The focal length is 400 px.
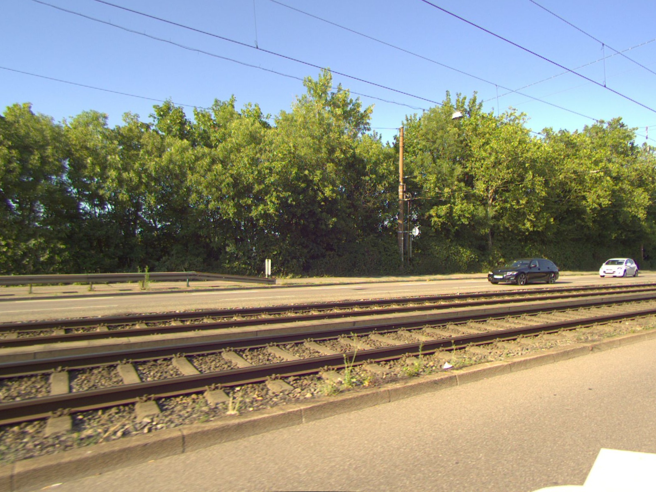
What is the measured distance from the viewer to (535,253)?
44.5 metres

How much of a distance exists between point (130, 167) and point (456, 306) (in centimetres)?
1827

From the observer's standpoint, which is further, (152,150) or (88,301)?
(152,150)

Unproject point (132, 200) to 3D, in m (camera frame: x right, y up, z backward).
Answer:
(-10.49, 2.33, -21.31)

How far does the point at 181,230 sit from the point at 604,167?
50.9 meters

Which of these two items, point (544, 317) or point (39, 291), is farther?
point (39, 291)

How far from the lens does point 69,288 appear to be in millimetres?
15754

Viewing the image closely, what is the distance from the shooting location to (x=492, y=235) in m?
41.2

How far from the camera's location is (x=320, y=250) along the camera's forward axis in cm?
3170

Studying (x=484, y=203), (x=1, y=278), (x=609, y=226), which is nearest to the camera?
(x=1, y=278)

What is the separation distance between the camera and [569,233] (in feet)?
155

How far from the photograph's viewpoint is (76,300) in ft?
41.2

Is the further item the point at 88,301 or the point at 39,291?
the point at 39,291

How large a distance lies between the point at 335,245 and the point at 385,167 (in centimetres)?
958

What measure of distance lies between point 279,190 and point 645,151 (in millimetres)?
48230

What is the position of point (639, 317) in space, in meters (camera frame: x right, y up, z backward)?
(6.57, -1.46, -8.74)

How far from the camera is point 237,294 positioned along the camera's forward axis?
581 inches

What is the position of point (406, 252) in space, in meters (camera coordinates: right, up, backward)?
(6.30, -0.52, -32.94)

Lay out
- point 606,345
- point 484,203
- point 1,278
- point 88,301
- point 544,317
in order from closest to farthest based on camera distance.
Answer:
point 606,345 → point 544,317 → point 88,301 → point 1,278 → point 484,203

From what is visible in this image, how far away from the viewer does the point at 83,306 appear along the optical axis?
1077cm

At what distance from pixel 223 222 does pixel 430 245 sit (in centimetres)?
1867

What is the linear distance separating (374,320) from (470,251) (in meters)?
32.5

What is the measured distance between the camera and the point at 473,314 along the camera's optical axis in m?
8.93
